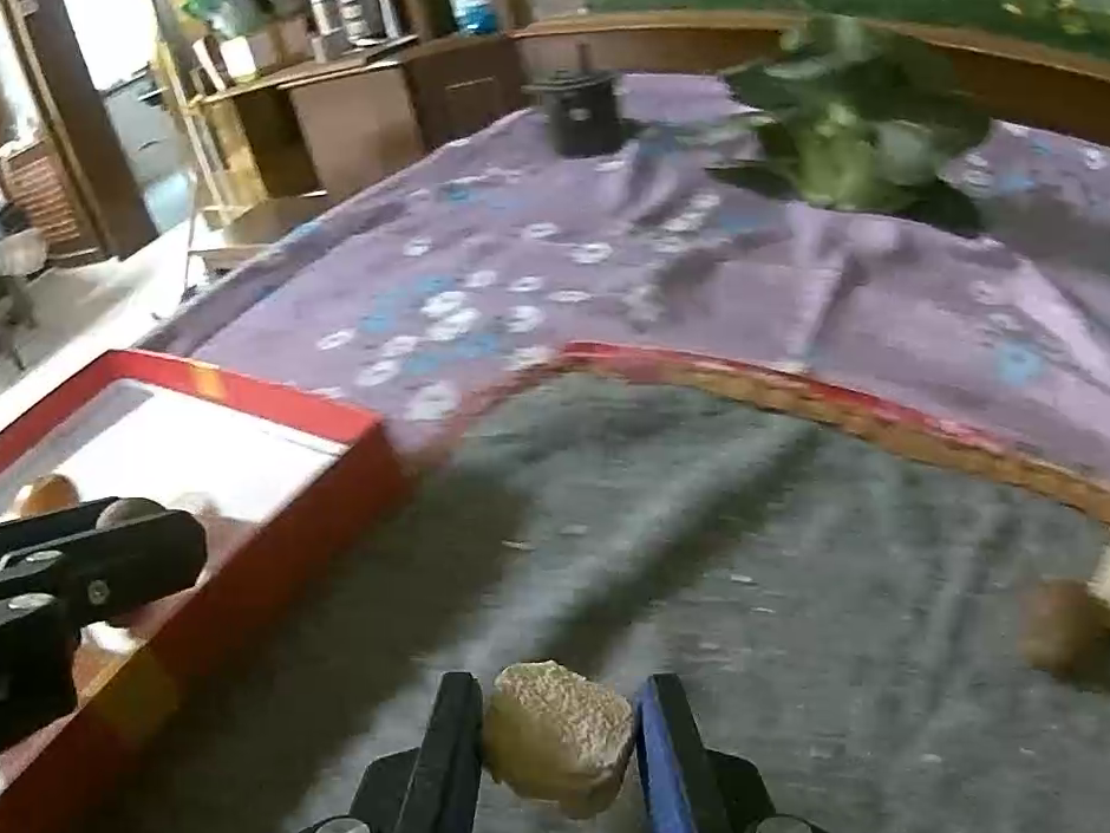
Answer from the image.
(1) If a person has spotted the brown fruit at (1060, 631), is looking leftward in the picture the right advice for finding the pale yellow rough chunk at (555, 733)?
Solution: yes
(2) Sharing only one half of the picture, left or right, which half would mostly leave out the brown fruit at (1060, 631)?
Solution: left
